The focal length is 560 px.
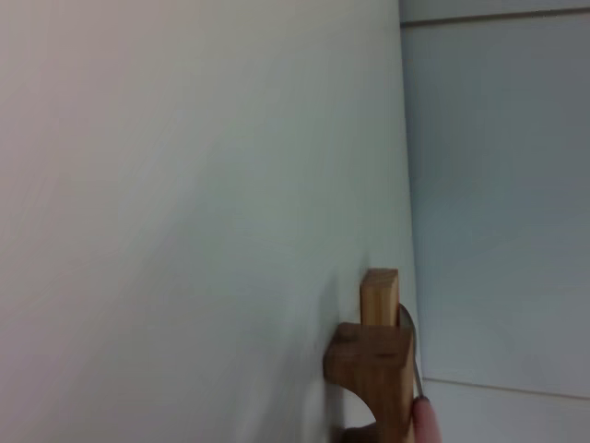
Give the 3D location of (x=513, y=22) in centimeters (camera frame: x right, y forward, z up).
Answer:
(14.7, 37.0, 13.1)

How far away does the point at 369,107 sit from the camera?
0.906 ft

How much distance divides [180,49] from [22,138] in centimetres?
4.2

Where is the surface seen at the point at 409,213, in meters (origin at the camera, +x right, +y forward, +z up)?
(0.099, 0.459, 0.008)

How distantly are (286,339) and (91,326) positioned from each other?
0.285 ft

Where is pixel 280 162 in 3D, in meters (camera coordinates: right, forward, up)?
(-0.002, 0.152, 0.017)

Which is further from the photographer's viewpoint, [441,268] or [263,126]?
[441,268]

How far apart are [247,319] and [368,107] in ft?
0.56

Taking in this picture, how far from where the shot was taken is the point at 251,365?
0.439ft

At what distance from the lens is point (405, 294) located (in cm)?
44.5

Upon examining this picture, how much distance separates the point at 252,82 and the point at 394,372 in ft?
0.36

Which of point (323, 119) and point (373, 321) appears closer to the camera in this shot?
point (323, 119)

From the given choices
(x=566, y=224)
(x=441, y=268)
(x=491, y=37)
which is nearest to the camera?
(x=491, y=37)

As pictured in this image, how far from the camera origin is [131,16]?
86 millimetres

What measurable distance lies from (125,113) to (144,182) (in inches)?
0.44

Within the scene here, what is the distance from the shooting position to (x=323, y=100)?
193 millimetres

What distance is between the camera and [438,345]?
576 mm

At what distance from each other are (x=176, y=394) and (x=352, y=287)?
0.15 metres

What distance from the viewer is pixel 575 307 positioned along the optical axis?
501 millimetres

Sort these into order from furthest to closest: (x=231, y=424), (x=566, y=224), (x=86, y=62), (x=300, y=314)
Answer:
(x=566, y=224) > (x=300, y=314) > (x=231, y=424) > (x=86, y=62)

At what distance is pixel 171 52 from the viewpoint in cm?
9.8

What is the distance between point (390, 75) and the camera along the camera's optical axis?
0.34m

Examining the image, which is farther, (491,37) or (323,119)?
(491,37)
